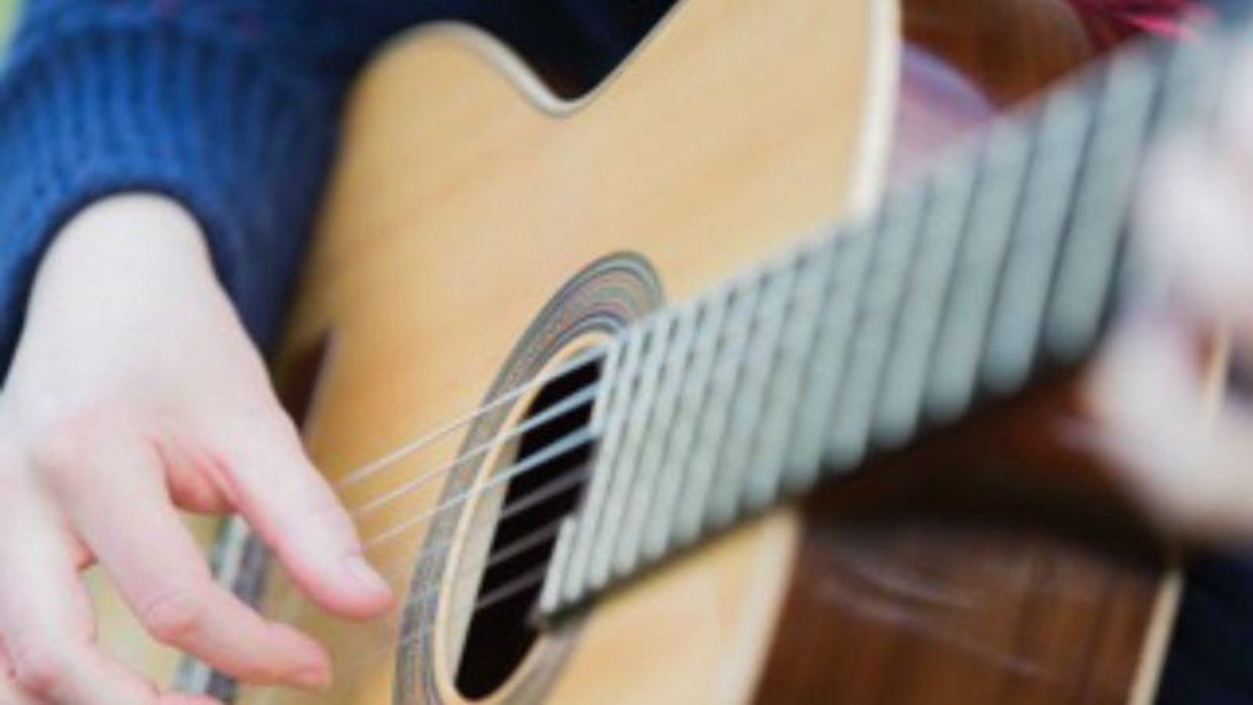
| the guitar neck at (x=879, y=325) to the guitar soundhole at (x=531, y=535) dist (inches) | 5.3 |
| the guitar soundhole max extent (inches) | 3.0 |
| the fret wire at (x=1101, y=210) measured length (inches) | 2.2 |
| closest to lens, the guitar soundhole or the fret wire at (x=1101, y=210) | fret wire |
